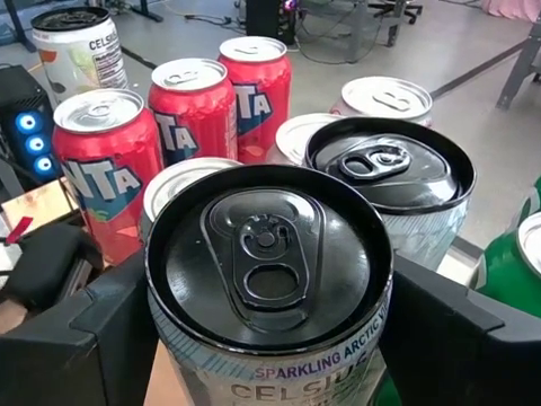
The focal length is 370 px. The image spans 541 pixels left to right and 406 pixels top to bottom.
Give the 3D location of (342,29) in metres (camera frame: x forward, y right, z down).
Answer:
(3.341, 0.639, -1.565)

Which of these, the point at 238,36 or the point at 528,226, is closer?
the point at 528,226

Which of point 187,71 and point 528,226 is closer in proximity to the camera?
point 528,226

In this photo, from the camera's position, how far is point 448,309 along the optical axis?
0.072 m

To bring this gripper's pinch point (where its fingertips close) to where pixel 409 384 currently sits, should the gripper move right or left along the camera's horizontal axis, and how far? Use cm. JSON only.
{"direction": "right", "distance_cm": 3.1}

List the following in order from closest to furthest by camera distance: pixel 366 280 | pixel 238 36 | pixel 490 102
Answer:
pixel 366 280 < pixel 490 102 < pixel 238 36

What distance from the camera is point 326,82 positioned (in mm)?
2800

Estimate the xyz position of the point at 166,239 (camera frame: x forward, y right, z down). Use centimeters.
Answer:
(8.6, -2.5, 0.9)

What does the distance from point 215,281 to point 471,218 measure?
1.924 meters

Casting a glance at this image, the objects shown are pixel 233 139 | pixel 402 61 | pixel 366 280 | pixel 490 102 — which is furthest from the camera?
pixel 402 61

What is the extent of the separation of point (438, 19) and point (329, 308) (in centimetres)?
462.0

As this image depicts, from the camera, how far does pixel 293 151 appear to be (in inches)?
7.41

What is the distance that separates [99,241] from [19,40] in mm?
3813

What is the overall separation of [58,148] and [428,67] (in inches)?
130.21

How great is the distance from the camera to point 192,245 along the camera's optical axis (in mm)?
85

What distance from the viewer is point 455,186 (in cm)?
13.2

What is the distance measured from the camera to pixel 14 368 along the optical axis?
4.0 centimetres

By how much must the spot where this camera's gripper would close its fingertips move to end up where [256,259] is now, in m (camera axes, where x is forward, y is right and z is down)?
(-0.030, -0.004, -0.005)

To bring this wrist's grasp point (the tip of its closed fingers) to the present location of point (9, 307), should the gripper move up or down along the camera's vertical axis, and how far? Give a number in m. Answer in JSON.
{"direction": "down", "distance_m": 0.105}

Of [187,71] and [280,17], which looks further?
[280,17]

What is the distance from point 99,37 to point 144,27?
3.868 meters

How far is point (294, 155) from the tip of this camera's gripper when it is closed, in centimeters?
8.7

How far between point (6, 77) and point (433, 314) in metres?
2.107

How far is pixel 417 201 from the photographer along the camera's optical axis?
0.126 m

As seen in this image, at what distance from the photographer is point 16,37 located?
3044mm

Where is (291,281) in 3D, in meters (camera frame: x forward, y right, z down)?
(0.079, 0.004, 0.017)

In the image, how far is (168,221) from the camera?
8.8 centimetres
